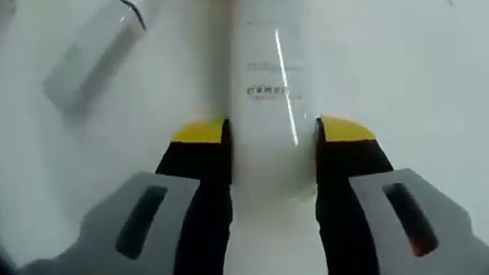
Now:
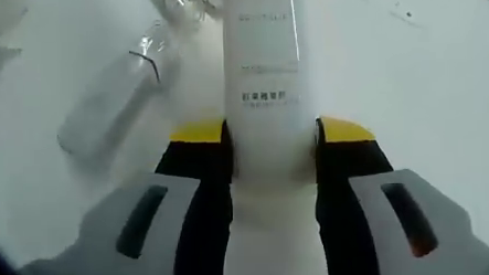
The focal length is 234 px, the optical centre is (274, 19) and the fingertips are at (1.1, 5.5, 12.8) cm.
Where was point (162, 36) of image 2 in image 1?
out of view
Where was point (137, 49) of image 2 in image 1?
out of view
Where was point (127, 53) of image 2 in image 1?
out of view
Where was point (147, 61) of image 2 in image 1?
[132, 9]
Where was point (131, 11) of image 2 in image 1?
out of view
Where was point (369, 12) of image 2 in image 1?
out of view
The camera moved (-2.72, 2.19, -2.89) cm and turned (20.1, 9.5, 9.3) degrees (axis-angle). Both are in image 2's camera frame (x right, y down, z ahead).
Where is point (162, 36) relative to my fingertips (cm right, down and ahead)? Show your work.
Same point in image 1: out of view, so can't triangulate
Depth by eye ≈ 16.6 cm
Right of the camera ≈ -8.6 cm
Down from the camera ≈ 1.4 cm
Offset = (right, down, depth) − fingertips = (-8.6, 1.4, 16.6) − (1.1, 5.5, 12.8) = (-9.7, -4.1, 3.8) cm
Between the fingers? no
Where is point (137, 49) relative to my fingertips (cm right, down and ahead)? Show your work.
Same point in image 1: out of view, so can't triangulate
Depth by eye ≈ 14.4 cm
Right of the camera ≈ -9.7 cm
Down from the camera ≈ 2.1 cm
Offset = (right, down, depth) − fingertips = (-9.7, 2.1, 14.4) − (1.1, 5.5, 12.8) = (-10.8, -3.4, 1.6) cm
Between the fingers? no
